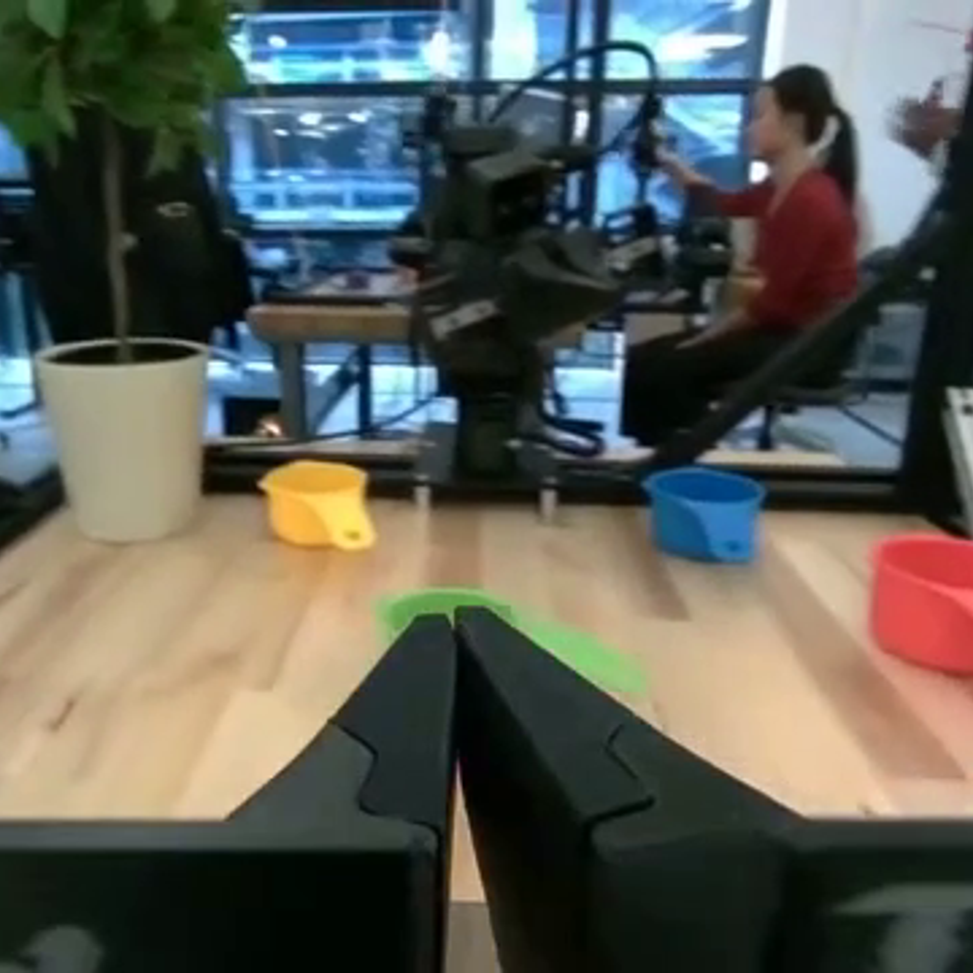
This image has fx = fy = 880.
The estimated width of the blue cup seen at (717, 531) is 7.3 cm.
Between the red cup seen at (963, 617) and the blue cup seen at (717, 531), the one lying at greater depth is the blue cup.
